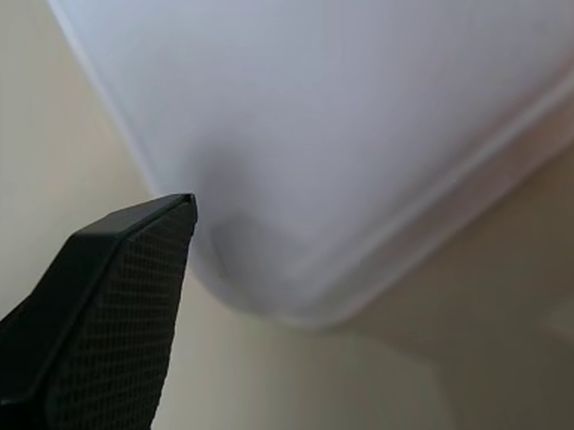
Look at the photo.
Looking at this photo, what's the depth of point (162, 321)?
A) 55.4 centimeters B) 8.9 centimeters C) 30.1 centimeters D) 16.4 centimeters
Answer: B)
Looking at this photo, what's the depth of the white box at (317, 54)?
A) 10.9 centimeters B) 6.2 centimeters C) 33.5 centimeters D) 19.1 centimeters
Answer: A)
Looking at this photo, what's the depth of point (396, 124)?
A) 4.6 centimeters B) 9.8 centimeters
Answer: B)
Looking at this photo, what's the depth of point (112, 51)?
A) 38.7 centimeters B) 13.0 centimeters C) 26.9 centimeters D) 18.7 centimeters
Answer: B)
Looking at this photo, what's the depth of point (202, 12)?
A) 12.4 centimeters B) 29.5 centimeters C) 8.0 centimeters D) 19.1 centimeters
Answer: A)
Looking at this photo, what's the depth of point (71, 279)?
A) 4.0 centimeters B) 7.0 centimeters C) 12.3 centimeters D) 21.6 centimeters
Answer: B)
